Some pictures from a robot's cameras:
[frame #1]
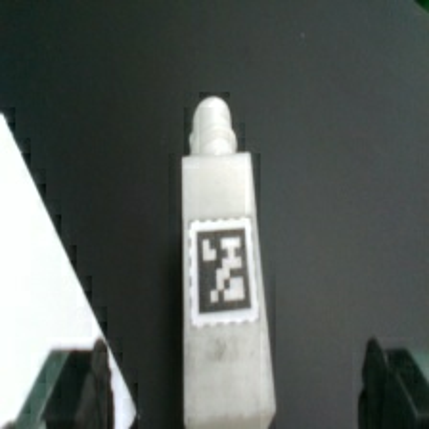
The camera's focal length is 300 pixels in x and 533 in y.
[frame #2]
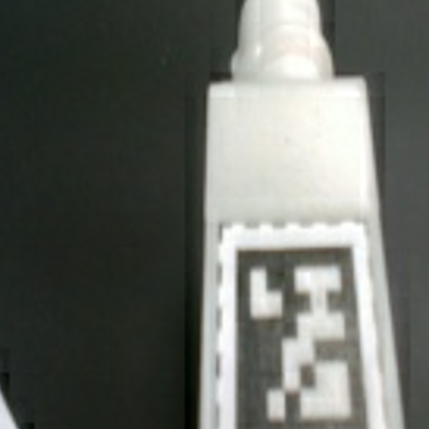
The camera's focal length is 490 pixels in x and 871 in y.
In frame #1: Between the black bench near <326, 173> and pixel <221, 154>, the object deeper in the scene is the black bench near <326, 173>.
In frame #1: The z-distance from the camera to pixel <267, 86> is 0.192 m.
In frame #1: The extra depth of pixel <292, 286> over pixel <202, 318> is 0.040 m.
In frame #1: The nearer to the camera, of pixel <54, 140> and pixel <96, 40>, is pixel <54, 140>.
